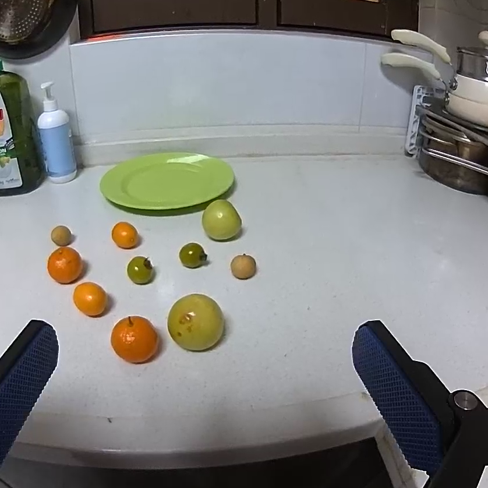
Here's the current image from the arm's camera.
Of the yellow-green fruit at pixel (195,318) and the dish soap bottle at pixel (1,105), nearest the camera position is the yellow-green fruit.
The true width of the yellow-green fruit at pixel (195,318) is 47 millimeters.
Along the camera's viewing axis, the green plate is 612 millimeters out.
